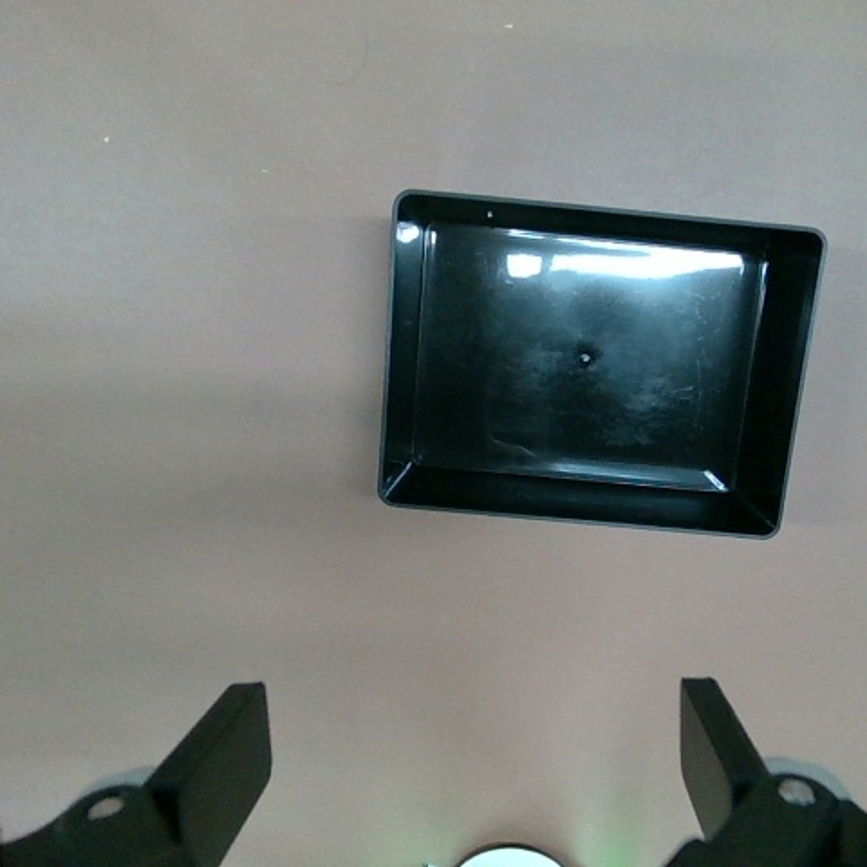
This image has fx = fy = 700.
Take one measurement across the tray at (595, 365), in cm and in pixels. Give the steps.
Real size: about 33.4 cm
Edge pixels: (389, 346), (801, 382)
Size in the image = sqrt((801 - 389)^2 + (382 - 346)^2) = 414 px
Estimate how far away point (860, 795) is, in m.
0.708
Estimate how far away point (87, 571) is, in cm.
67.4
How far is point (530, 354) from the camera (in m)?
0.629
